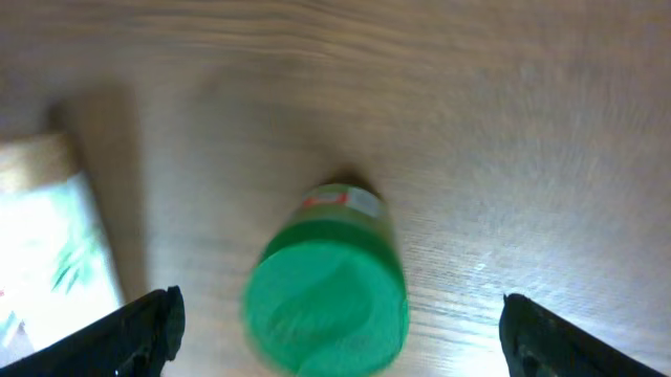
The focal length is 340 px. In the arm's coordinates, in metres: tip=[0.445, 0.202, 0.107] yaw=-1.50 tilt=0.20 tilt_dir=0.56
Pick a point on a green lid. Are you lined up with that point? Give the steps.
Green lid: pixel (325, 298)
Spot straight below the gripper: (340, 263)
Offset right in the picture ≈ -0.005 m
Offset up in the picture ≈ -0.015 m
Picture right, in the arm's axes = (cos(yaw), sin(yaw)) = (cos(-1.50), sin(-1.50)) = (0.071, -0.997)
Picture up, in the arm's axes = (-sin(yaw), cos(yaw)) = (0.997, 0.071)
Move = offset right · picture right + offset up · picture up = -0.005 · (0.071, -0.997) + (-0.015) · (0.997, 0.071) = (-0.015, 0.004) m
New position = tip + move = (0.445, 0.202) + (-0.015, 0.004) = (0.430, 0.206) m
Length of the move = √((-0.015)² + 0.004²) = 0.016 m
Lined up (within 0.02 m)? 0.016 < 0.02, so yes
